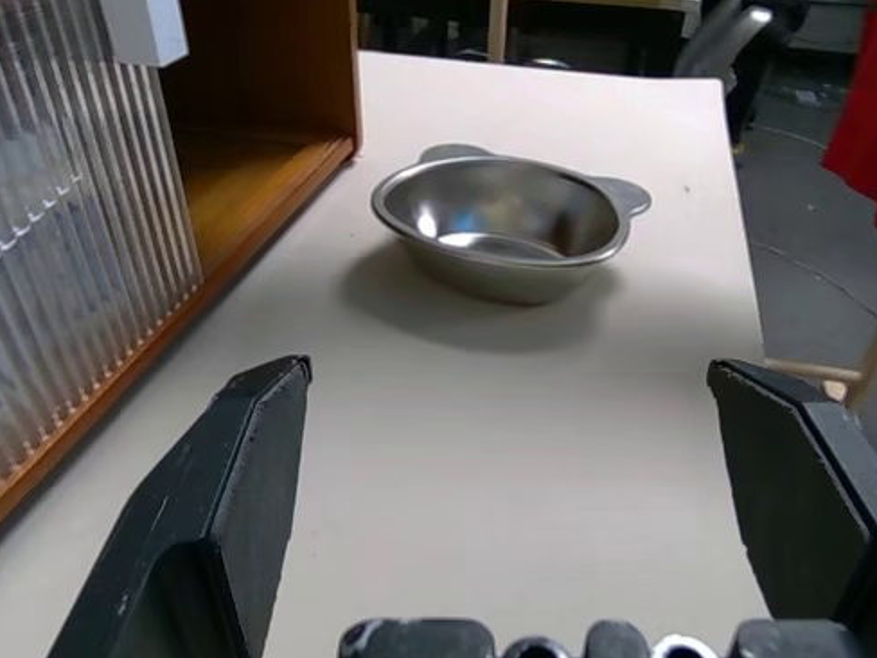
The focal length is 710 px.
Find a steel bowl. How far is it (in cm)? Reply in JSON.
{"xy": [514, 231], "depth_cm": 43.5}
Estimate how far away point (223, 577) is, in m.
0.070
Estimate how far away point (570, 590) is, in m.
0.238
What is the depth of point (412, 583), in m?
0.240
